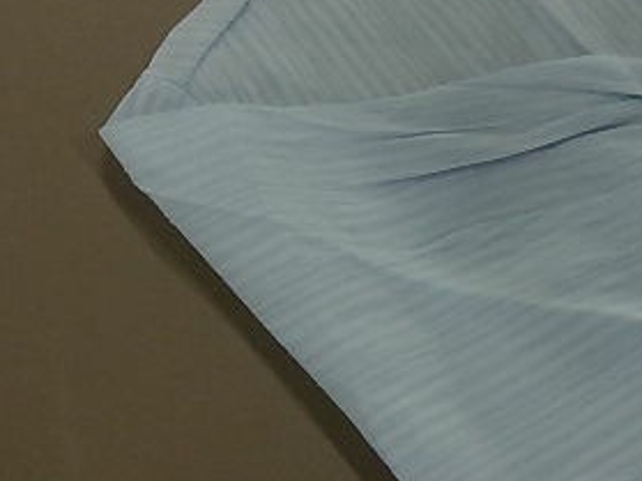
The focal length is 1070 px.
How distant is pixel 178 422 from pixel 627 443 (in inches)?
5.36

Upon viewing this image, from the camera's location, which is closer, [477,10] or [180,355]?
[180,355]

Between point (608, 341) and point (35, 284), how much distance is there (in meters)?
0.183

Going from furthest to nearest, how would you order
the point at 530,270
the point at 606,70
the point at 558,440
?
the point at 606,70 → the point at 530,270 → the point at 558,440

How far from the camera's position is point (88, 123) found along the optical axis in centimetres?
37.2

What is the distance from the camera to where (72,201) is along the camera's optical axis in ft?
1.182

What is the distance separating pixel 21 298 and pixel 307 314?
90 millimetres

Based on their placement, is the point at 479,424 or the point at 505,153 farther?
the point at 505,153

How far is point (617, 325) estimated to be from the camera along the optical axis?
338 millimetres

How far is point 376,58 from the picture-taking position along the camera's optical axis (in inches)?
14.93

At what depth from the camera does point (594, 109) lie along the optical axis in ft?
1.212

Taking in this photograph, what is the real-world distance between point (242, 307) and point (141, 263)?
3.6 centimetres

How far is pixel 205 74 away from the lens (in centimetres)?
37.7

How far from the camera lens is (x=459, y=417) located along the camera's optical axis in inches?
12.91

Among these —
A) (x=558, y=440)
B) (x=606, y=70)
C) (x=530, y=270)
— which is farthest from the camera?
(x=606, y=70)

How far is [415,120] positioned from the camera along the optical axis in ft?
1.213

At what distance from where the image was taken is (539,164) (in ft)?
1.186

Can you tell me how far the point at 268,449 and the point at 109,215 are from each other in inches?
3.73

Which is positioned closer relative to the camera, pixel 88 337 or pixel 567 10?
pixel 88 337

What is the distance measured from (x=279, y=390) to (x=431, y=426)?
0.158ft

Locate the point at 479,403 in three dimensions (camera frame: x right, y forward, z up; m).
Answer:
(0.049, 0.329, -0.050)

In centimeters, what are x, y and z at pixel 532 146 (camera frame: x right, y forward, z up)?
(7.3, 36.4, 3.3)

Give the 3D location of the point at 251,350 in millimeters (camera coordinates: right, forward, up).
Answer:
(-21, 340, -35)
